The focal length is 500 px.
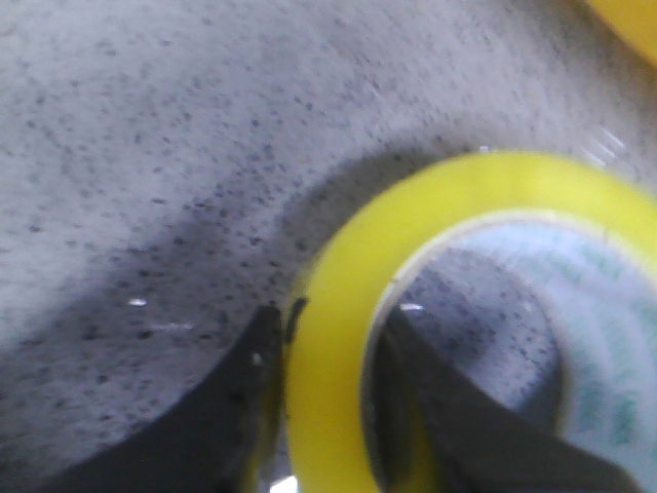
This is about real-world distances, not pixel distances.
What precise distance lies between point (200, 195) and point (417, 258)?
0.07m

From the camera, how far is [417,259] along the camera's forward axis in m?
0.10

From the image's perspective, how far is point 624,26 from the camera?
163mm

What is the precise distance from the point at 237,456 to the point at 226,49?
12.2 centimetres

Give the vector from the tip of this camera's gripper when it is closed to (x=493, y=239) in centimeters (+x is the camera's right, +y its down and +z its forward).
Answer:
(4.4, -2.9, 1.9)

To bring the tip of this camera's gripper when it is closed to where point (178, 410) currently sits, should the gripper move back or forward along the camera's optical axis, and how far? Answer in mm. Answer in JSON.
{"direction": "back", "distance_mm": 45}

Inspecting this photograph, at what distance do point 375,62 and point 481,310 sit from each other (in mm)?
84

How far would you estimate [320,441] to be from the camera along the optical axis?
0.09 m

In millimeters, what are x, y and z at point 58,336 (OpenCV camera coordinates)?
(-69, 28, 131)

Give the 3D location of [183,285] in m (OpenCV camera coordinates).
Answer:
(-0.040, 0.016, 0.139)

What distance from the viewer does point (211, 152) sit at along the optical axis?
14.5cm

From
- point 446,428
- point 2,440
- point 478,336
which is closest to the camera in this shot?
point 446,428

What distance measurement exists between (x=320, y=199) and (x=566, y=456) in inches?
3.95

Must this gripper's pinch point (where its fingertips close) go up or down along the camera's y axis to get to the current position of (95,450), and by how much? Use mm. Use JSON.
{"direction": "down", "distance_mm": 24}

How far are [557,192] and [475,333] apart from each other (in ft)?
0.19

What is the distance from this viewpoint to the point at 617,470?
0.201 feet

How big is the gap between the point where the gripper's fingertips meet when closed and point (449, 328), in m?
0.05

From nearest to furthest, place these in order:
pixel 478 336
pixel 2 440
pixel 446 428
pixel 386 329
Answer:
pixel 446 428 < pixel 386 329 < pixel 2 440 < pixel 478 336

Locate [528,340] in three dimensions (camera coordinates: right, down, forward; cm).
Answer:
(6.1, 3.5, 15.6)

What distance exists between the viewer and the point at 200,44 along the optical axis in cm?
14.9

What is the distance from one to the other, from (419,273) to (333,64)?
6.9 cm

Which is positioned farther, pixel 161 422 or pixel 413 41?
pixel 413 41

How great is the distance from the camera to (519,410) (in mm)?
152

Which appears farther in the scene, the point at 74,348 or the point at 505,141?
the point at 505,141

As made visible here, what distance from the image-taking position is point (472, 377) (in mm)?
151

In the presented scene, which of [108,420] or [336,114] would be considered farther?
[336,114]

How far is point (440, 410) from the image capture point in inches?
2.81
